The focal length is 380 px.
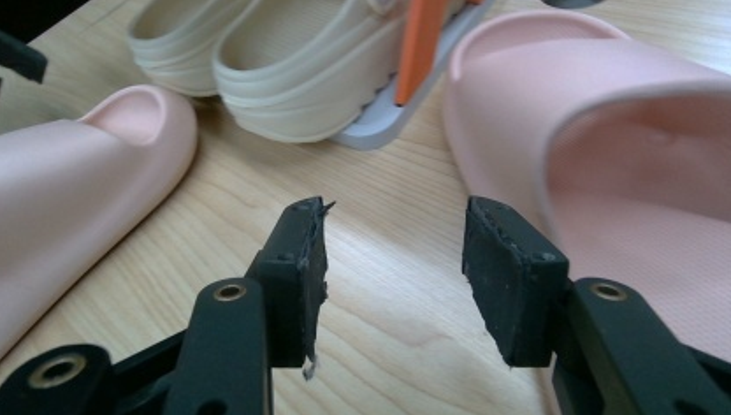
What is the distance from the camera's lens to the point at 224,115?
0.963 feet

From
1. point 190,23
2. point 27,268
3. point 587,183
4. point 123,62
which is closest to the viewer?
point 587,183

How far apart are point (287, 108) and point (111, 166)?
0.115 metres

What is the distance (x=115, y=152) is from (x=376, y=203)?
0.519 ft

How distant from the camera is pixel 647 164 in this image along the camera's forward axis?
7.03 inches

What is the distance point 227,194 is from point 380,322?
13.4 cm

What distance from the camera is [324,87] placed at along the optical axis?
0.678 ft

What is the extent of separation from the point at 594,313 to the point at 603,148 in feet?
0.507

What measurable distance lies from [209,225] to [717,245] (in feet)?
0.830

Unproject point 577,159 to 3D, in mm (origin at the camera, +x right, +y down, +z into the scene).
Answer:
(105, -24, 188)

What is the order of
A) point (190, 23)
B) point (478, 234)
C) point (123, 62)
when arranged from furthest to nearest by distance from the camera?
point (123, 62) > point (190, 23) > point (478, 234)

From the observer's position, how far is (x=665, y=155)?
6.98 inches

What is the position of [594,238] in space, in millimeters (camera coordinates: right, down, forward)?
(102, 14, 169)

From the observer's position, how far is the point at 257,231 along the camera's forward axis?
22.5cm

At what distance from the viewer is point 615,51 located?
144 mm

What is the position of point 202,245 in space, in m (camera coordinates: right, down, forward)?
(-0.098, 0.023, 0.230)

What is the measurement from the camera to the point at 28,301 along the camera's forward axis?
21.8cm

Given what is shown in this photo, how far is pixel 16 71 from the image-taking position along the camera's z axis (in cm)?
30.2

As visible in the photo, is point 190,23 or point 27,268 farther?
point 190,23

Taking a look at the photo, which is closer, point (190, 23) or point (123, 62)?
point (190, 23)

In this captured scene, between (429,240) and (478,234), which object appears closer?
(478,234)

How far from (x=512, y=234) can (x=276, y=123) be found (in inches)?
6.35

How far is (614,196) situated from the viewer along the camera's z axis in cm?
17.6
